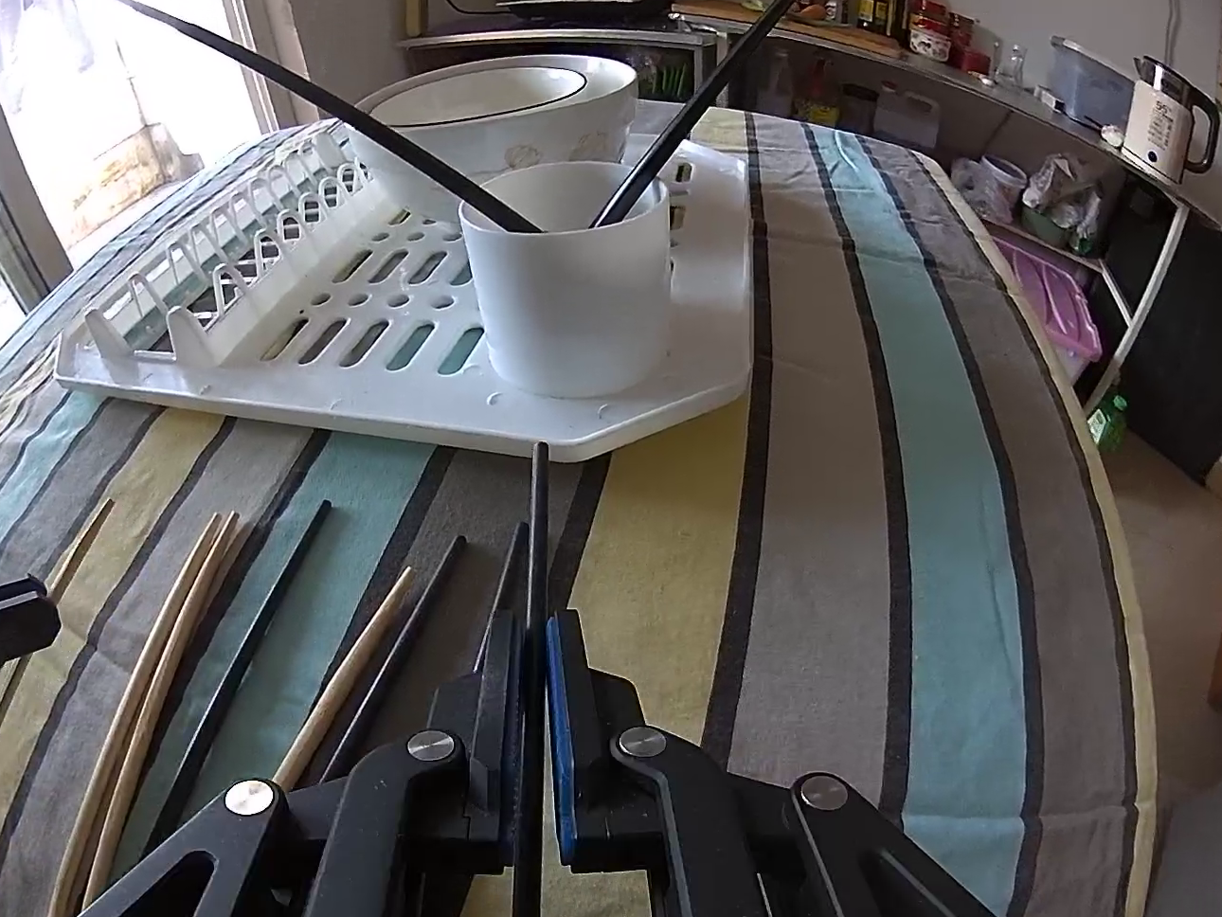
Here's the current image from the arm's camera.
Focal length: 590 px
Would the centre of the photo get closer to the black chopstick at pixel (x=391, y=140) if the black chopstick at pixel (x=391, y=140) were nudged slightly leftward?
no
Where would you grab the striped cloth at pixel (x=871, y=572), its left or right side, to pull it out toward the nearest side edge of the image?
right
